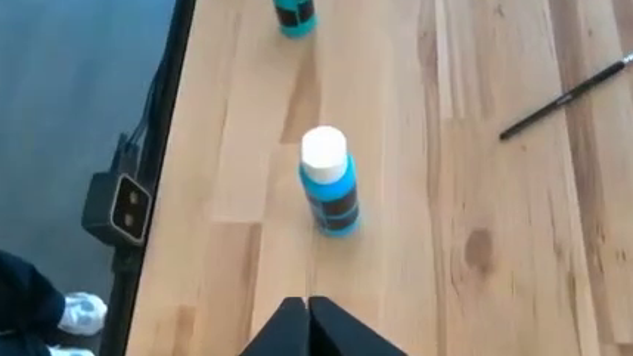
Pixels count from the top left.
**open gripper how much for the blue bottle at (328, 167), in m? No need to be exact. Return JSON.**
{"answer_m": 0.03}

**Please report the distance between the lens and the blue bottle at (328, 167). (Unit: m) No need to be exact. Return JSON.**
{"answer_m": 0.27}

